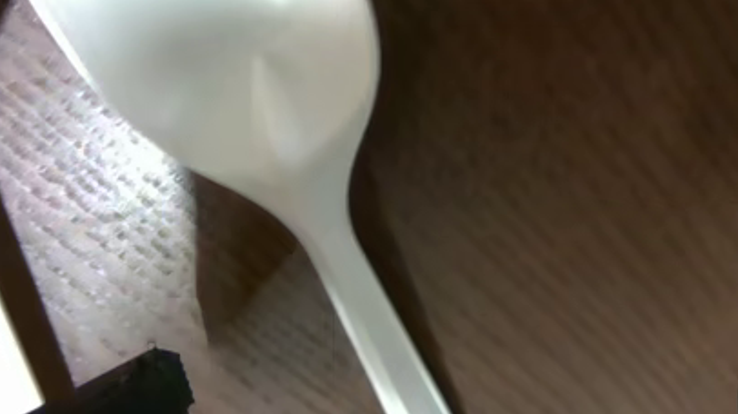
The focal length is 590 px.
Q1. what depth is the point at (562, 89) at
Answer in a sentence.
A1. The picture puts the point at (562, 89) at a depth of 85mm.

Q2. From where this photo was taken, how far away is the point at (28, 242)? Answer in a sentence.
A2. From the lens, the point at (28, 242) is about 104mm away.

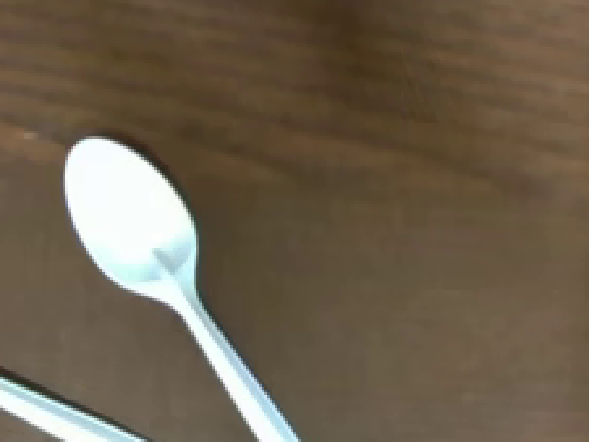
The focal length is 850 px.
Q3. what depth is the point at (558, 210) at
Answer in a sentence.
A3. The picture puts the point at (558, 210) at a depth of 343mm.

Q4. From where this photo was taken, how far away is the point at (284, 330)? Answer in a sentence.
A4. From the lens, the point at (284, 330) is about 323mm away.

